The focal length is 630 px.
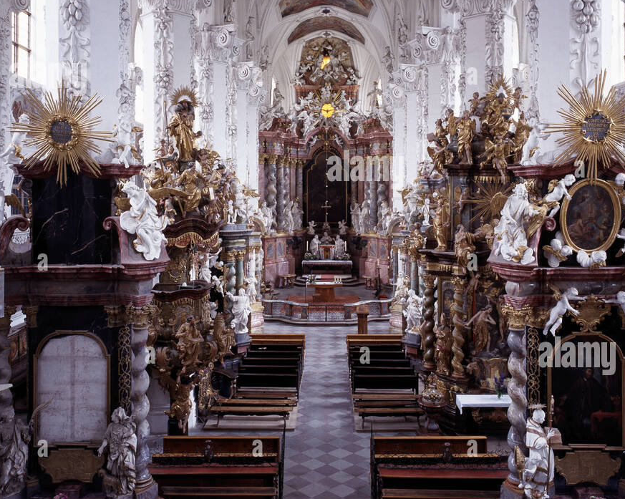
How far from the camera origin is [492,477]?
8.72 metres

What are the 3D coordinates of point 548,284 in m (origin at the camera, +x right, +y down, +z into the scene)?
(3.23, 0.48, 8.37)

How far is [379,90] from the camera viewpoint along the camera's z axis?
39.5 meters

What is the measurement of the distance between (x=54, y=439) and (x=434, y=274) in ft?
26.6

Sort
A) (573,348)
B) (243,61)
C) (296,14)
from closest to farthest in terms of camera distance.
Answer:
(573,348), (243,61), (296,14)

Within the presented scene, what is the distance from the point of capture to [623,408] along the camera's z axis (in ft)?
28.1

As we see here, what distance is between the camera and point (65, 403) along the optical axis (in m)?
9.63

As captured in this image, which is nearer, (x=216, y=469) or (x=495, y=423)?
(x=216, y=469)

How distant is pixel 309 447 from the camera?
12.5 metres

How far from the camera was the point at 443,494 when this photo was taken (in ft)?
28.1

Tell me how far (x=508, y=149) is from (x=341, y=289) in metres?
22.1

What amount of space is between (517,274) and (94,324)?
6.06 metres

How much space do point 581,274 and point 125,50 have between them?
7.70 meters

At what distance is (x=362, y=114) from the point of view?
127 ft

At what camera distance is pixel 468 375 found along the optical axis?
13404 millimetres

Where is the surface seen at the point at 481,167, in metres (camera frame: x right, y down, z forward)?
(3.74, -1.82, 13.49)

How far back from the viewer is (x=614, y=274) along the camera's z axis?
826 centimetres

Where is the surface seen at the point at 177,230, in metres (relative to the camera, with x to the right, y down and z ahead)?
(-2.84, -0.42, 13.63)

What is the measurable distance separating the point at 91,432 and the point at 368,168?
2989 cm

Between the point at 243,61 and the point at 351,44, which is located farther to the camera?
the point at 351,44

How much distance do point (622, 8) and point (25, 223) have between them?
14605 mm

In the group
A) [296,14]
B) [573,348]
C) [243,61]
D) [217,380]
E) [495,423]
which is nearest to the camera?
[573,348]

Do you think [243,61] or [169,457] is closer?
[169,457]
